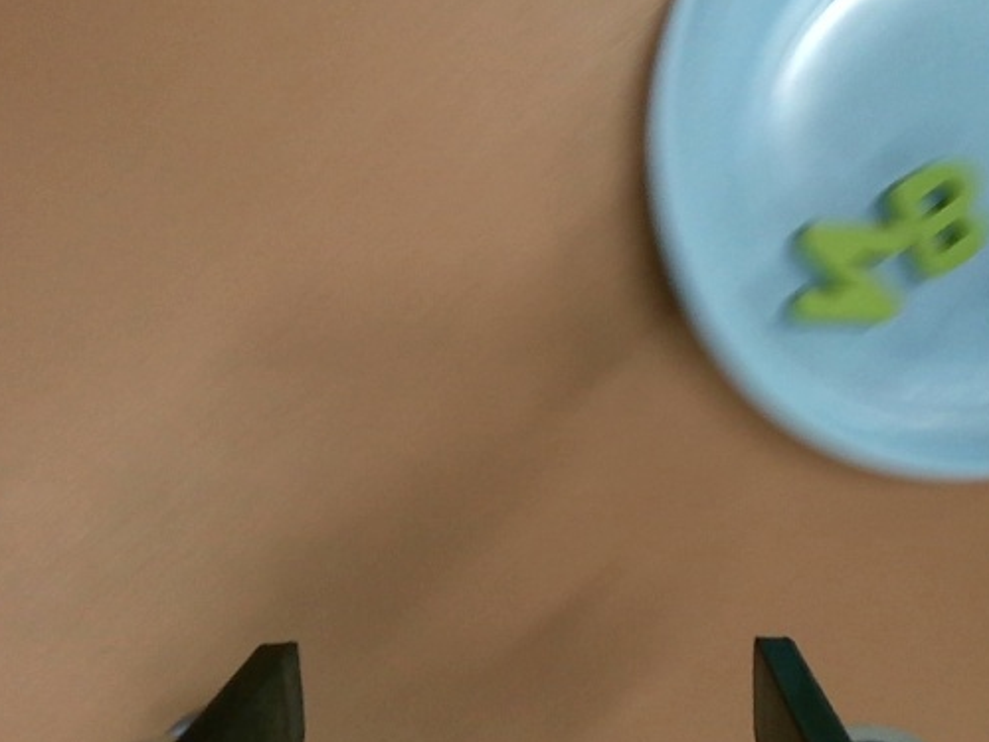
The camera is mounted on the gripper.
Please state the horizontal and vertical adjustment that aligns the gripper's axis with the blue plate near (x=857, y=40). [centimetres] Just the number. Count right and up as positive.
(9.3, 14.9)
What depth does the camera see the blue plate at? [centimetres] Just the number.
22.1
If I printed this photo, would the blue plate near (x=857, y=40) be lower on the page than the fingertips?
no
